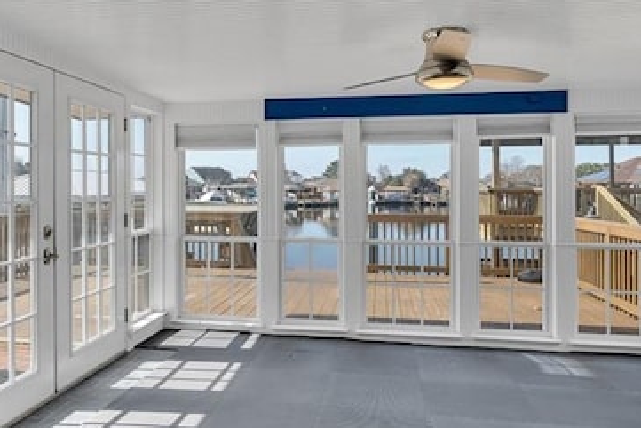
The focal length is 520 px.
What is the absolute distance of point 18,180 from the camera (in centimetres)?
290

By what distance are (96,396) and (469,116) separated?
3.68m

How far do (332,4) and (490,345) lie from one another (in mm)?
3390

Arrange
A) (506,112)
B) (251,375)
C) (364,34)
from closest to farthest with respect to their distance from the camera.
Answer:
(364,34) → (251,375) → (506,112)

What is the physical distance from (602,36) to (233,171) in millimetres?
3221

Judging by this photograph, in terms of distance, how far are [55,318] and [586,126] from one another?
444 cm

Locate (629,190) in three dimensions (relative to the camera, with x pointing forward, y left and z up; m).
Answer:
(4.75, -2.66, 0.21)

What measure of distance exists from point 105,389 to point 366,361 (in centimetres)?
198

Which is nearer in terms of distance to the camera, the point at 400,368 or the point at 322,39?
the point at 322,39

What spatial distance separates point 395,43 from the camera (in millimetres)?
3176

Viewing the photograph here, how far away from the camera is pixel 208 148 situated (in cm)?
503

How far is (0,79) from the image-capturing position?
8.95 feet

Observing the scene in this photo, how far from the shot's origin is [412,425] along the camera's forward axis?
309cm

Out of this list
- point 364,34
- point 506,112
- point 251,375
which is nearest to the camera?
point 364,34

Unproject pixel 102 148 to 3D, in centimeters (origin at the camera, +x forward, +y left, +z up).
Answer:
(379, 165, 50)

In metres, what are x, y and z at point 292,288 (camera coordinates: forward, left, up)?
(5.07, 0.29, -0.72)

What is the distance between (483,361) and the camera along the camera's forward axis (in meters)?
4.34

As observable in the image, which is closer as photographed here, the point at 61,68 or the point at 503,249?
the point at 61,68

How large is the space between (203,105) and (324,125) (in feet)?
3.91

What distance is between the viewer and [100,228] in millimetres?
3768

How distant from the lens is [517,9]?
264cm

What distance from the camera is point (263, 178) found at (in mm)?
4932

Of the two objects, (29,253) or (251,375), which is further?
(251,375)
